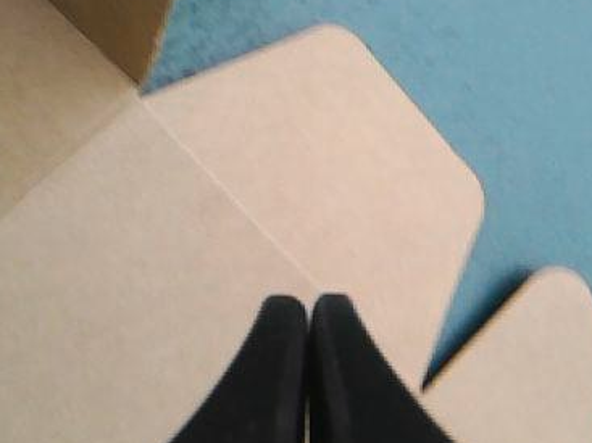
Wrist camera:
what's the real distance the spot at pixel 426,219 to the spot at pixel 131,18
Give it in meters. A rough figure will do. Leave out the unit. 0.17
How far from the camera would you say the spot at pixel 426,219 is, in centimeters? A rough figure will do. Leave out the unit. 38
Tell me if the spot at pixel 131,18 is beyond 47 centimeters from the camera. no
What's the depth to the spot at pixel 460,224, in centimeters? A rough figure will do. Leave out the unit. 39
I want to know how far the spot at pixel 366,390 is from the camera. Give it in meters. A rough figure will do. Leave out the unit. 0.09
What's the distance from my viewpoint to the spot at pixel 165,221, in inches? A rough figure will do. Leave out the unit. 13
